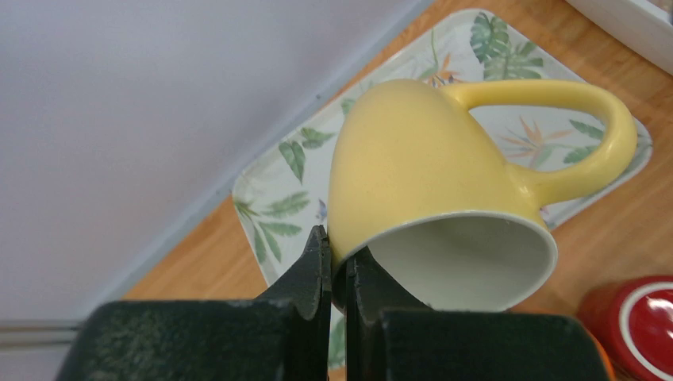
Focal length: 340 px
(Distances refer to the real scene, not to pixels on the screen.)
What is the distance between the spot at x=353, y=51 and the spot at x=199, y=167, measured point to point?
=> roughly 295 millimetres
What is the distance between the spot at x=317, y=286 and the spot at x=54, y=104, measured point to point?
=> roughly 410 millimetres
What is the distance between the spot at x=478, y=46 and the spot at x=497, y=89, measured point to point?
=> roughly 380 millimetres
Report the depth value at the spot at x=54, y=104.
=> roughly 349 millimetres
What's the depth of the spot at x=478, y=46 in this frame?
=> roughly 462 millimetres
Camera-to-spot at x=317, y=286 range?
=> roughly 83 millimetres
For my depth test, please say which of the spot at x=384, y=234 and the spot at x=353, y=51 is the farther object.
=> the spot at x=353, y=51
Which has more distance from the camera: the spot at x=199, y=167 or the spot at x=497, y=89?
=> the spot at x=199, y=167
